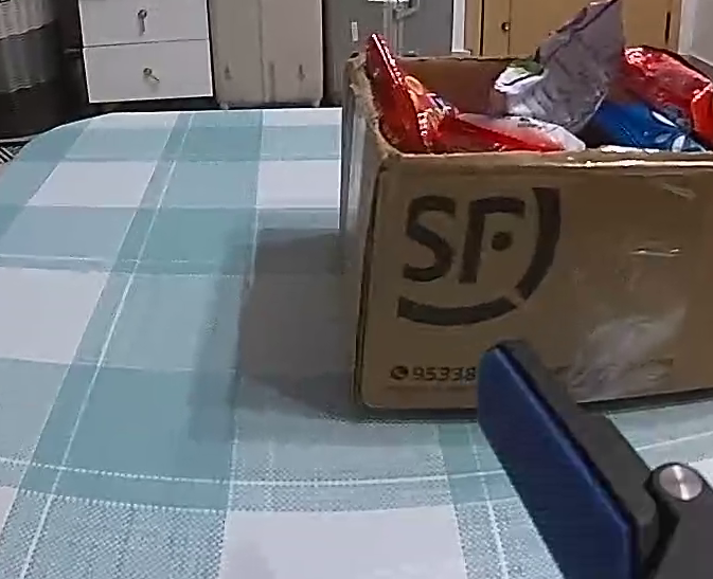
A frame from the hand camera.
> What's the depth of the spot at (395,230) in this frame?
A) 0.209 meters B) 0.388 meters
A)
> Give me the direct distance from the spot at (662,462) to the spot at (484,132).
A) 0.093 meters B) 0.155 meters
B)
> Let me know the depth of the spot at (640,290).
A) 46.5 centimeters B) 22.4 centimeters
B)
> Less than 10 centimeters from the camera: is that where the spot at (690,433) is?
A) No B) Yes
A)
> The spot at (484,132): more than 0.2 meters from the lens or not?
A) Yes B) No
A)
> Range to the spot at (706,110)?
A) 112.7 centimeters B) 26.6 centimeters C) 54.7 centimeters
B)
